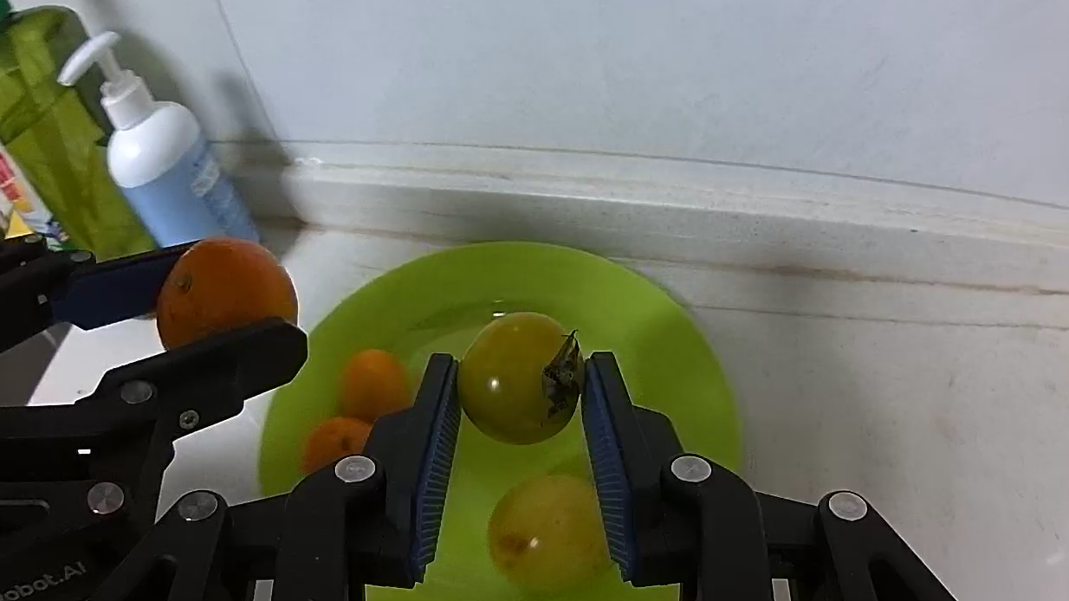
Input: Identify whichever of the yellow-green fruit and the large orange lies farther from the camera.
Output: The yellow-green fruit.
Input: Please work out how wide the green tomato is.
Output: Approx. 2.6 cm.
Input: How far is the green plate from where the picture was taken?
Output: Approx. 25.4 cm.
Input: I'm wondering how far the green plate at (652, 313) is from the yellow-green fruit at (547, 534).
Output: Approx. 12.6 cm.
